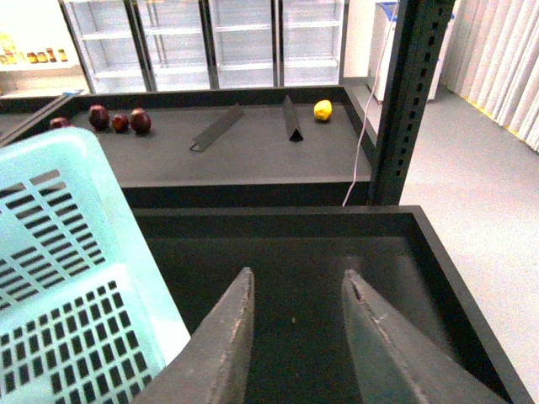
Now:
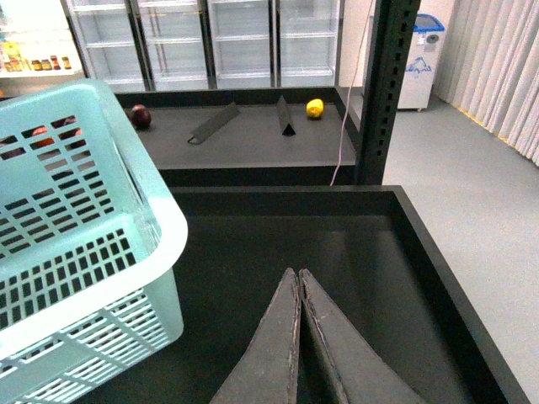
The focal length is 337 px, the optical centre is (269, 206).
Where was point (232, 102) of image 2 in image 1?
[236, 103]
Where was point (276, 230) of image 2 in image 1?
[287, 254]
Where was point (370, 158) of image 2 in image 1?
[388, 177]
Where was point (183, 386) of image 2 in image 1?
out of view
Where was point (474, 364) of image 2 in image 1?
out of view
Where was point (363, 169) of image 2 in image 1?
[379, 188]
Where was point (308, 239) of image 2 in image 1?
[321, 265]
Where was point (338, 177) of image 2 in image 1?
[352, 193]
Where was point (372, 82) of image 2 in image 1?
[393, 97]
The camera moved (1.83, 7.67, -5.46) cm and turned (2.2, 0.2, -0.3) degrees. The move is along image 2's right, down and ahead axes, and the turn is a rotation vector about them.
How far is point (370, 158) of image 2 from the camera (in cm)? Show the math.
Match in image 1: (388, 177)
Lens distortion: small
Without the rotation = (388, 177) rotated by (-2.2, -0.2, 0.3) degrees = (386, 191)
Shift in y = 191 - 158 = 33 px
Pixels from centre = 191 - 206 = -15 px
Depth = (focal length · move down - pixels from centre · move ahead) / shift = (337 · 7.67 - (-15) · (-5.46)) / 33 = (2584.79 - 81.9) / 33 = 2502.89 / 33 = 75.8 cm
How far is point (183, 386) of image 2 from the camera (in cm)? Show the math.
Match in image 1: out of view, so can't triangulate
Depth by eye ≈ 47.1 cm
